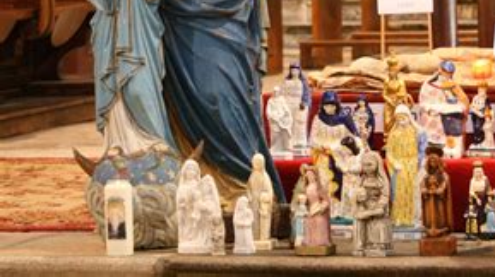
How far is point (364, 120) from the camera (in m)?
11.169
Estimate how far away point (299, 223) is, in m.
10.293
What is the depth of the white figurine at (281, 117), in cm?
1131.1
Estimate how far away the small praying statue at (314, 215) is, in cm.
1020.8
